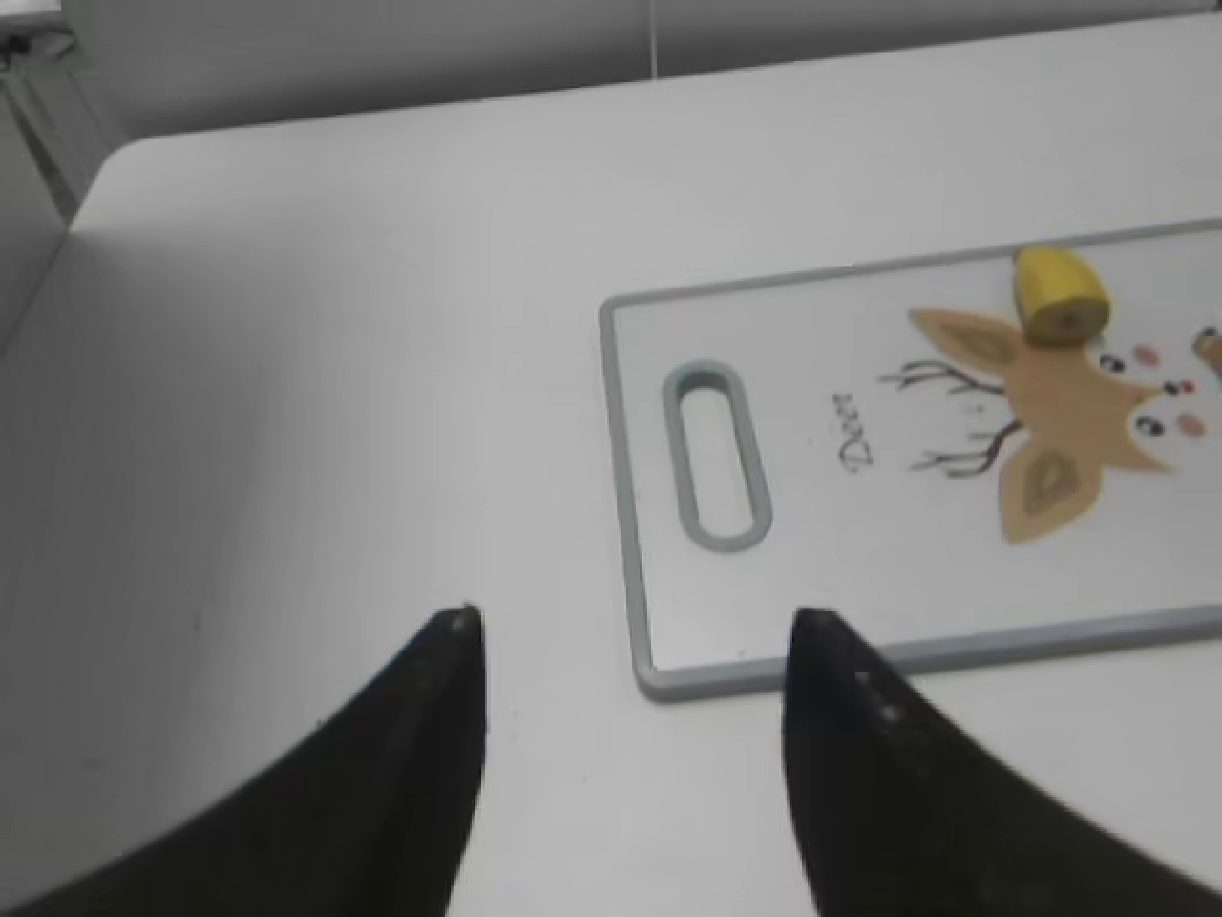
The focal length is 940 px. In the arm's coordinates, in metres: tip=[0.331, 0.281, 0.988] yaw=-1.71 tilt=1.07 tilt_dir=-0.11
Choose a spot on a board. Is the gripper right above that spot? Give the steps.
Board: pixel (995, 497)
Where the gripper would land: below the image
Offset right in the image ≈ 0.147 m
Offset up in the image ≈ 0.189 m
Image right, in the arm's axes = (cos(yaw), sin(yaw)) = (cos(-1.71), sin(-1.71)) = (-0.139, -0.990)
Image up, in the arm's axes = (-sin(yaw), cos(yaw)) = (0.990, -0.139)
Move = offset right × image right + offset up × image up = 0.147 × (-0.139, -0.990) + 0.189 × (0.990, -0.139) = (0.167, -0.172) m
Goal = tip + move = (0.331, 0.281) + (0.167, -0.172) = (0.498, 0.109) m
Distance to move = √(0.167² + (-0.172)²) = 0.240 m
Lined up (within 0.02 m)? 0.240 ≥ 0.02, so no
